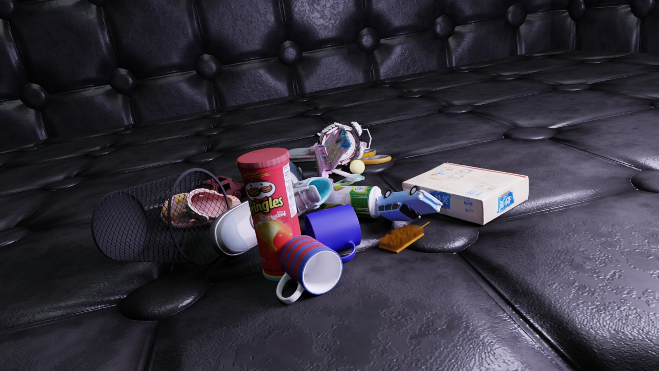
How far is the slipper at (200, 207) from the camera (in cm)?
109.2
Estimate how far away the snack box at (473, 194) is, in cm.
98.7
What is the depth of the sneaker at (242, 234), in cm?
92.8
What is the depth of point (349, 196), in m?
0.975
